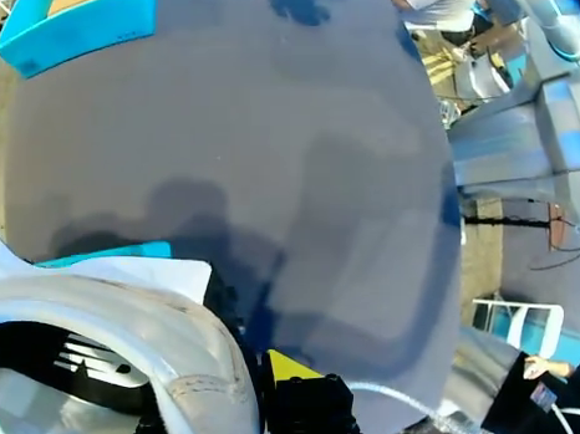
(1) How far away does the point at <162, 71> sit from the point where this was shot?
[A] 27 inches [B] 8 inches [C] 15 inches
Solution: [C] 15 inches
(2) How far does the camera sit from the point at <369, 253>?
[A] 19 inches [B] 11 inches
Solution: [A] 19 inches
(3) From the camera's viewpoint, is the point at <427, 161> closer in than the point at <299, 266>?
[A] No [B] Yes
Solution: [A] No
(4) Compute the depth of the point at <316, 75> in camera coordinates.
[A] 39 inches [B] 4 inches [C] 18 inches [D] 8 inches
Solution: [C] 18 inches
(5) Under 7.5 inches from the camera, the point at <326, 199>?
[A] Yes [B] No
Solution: [B] No
